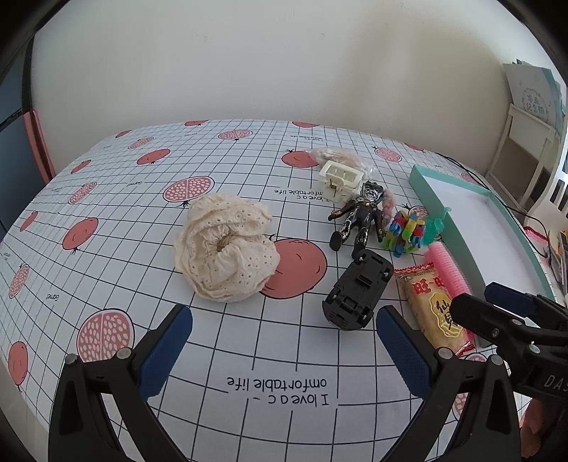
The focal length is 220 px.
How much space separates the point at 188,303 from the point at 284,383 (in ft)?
0.314

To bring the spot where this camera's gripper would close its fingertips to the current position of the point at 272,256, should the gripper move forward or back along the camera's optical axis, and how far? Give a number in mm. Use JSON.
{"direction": "forward", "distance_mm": 36}

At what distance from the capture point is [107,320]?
13.7cm

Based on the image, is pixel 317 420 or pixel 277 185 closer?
pixel 317 420

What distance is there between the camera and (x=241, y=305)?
0.531ft

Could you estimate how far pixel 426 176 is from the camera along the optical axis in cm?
30.4

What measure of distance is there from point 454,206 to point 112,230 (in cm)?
50.3

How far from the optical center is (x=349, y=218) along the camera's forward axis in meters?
0.200

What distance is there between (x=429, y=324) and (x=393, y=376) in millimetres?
47

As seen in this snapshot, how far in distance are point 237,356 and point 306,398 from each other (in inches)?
2.16

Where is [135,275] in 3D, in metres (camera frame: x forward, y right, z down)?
(0.172, -0.141, 0.029)

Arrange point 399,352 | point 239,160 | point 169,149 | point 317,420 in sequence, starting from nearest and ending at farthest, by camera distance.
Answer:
1. point 399,352
2. point 317,420
3. point 239,160
4. point 169,149

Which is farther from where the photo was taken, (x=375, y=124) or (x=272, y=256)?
(x=375, y=124)

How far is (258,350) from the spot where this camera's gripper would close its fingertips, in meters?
0.043

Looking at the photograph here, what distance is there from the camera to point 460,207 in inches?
10.86

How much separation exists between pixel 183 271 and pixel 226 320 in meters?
0.052

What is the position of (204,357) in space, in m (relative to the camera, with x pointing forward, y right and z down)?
(0.131, -0.055, 0.079)

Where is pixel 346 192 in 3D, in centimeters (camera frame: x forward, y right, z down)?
(24.0, 7.3, -6.0)

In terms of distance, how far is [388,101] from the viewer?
0.440 m

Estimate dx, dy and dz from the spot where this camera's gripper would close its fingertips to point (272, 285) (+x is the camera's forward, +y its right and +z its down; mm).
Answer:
(45, -8, -2)

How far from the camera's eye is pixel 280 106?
0.502 m

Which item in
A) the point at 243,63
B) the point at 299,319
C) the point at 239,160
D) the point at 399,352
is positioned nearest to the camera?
the point at 399,352

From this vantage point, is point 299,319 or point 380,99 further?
point 380,99

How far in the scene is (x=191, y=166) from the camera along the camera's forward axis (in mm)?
314

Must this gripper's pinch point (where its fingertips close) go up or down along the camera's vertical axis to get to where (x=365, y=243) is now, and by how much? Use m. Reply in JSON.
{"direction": "up", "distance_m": 0.036}

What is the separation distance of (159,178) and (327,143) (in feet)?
1.035

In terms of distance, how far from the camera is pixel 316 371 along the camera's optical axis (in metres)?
0.129
